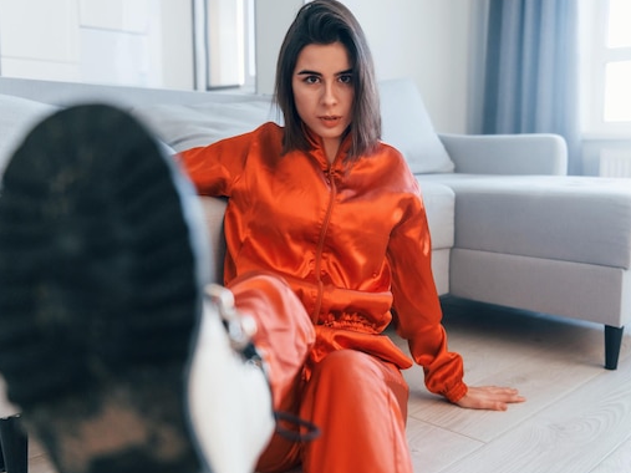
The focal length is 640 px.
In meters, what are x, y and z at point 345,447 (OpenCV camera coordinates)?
(0.04, 0.27, 0.83)

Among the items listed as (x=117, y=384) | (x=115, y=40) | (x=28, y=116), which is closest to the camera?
(x=117, y=384)

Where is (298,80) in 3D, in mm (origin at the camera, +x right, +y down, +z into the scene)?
(-28, -258, 1055)

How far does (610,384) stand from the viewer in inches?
59.4

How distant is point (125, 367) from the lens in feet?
1.42

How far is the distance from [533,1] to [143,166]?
3279mm

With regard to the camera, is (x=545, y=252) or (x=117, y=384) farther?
(x=545, y=252)

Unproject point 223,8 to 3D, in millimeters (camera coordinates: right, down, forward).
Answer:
(-648, -1611, 4524)

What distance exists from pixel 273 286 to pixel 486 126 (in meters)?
3.07

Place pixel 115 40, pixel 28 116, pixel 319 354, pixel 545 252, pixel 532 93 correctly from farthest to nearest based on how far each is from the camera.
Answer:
pixel 115 40 > pixel 532 93 > pixel 545 252 > pixel 28 116 > pixel 319 354

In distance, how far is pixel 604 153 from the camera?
3051mm

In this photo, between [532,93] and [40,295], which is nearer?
[40,295]

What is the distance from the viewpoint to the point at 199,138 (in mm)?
1502

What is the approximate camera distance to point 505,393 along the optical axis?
1.34 meters

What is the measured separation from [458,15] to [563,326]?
2185 mm

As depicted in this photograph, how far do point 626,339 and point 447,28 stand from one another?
7.23ft

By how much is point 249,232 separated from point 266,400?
21.3 inches

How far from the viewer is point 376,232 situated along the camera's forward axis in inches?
43.0

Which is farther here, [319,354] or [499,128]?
[499,128]

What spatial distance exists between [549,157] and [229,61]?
276 centimetres

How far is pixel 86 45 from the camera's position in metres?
3.83

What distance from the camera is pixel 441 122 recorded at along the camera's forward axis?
140 inches

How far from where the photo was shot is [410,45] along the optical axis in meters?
3.27
